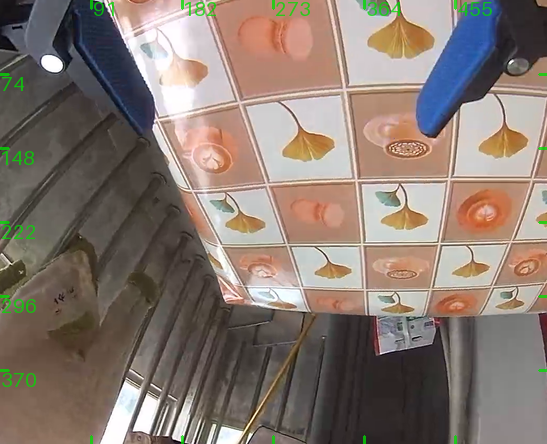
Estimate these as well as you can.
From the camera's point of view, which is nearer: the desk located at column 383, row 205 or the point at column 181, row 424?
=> desk located at column 383, row 205
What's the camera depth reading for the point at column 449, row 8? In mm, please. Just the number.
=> 178
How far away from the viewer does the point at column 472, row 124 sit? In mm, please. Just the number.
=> 242
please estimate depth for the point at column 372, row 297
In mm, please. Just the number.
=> 470
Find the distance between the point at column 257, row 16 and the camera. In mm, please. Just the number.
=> 223
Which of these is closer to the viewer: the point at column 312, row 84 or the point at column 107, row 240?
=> point at column 312, row 84
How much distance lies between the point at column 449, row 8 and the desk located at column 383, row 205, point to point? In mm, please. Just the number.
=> 218
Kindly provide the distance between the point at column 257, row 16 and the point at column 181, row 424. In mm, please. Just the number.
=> 1598
